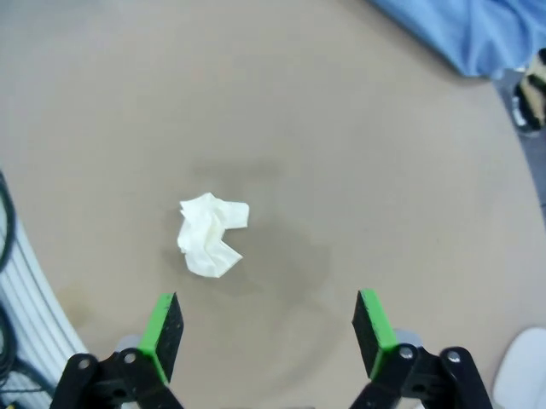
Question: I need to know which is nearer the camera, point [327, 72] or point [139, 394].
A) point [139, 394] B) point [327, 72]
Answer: A) point [139, 394]

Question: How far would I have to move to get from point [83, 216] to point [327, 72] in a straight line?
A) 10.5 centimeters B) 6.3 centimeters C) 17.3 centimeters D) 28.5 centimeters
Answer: D) 28.5 centimeters

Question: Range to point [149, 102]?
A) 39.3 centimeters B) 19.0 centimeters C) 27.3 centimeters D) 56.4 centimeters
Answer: C) 27.3 centimeters

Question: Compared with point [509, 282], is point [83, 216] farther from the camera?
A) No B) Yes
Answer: A) No

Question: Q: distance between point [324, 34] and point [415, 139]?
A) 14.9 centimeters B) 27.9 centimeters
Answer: A) 14.9 centimeters

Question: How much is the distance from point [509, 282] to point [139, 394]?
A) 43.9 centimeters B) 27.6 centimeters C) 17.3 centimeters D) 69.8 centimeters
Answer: A) 43.9 centimeters

